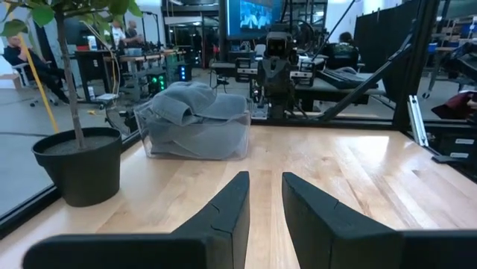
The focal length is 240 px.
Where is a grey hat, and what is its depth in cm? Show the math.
Location: (188, 103)
Edges: (152, 104), (246, 104)
Apparent size = 246 - 152 = 94 px
True size ≈ 21.1 cm
Distance from the camera = focal length * true size / apparent size = 240 * 21.1 / 94 = 53.9 cm
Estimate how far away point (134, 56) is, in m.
3.504
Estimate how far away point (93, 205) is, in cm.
37.7
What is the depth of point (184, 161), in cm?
52.3
